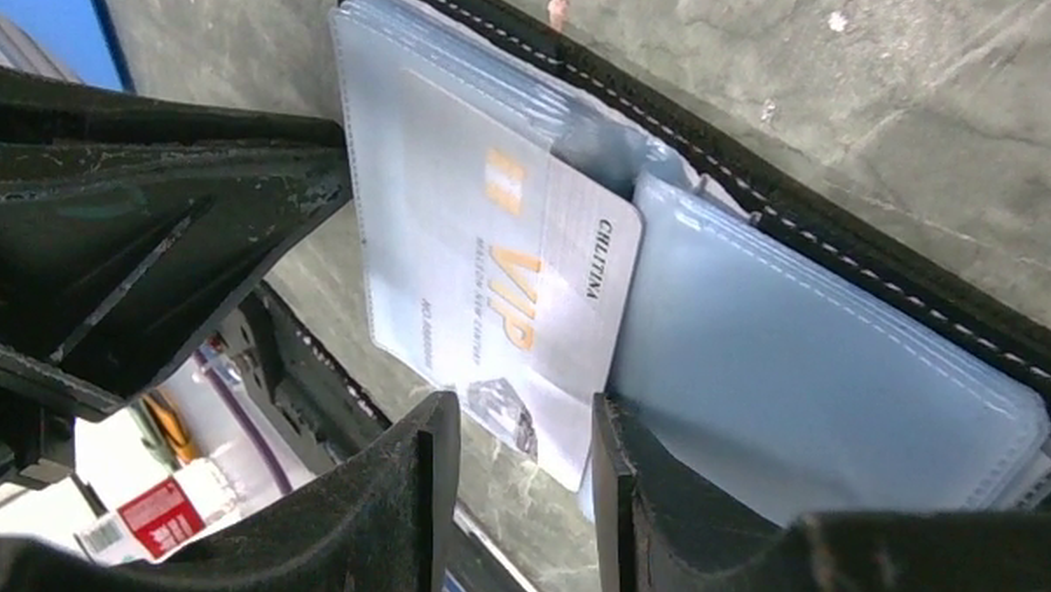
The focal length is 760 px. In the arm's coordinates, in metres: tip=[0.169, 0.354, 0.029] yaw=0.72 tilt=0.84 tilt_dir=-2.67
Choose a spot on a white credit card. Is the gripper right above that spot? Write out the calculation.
White credit card: pixel (501, 266)
Going straight down, the gripper lands at: (554, 392)
Error right in the picture ≈ -0.012 m
Error up in the picture ≈ 0.025 m
Picture right, in the arm's axes = (cos(yaw), sin(yaw)) = (cos(0.72), sin(0.72)) = (0.752, 0.659)
Picture up, in the arm's axes = (-sin(yaw), cos(yaw)) = (-0.659, 0.752)
Move = error right * picture right + error up * picture up = -0.012 * (0.752, 0.659) + 0.025 * (-0.659, 0.752) = (-0.025, 0.011) m
Goal = tip + move = (0.169, 0.354) + (-0.025, 0.011) = (0.144, 0.365) m
Distance to move = sqrt((-0.025)^2 + 0.011^2) = 0.027 m
Lined up (within 0.02 m)? 0.027 >= 0.02, so no
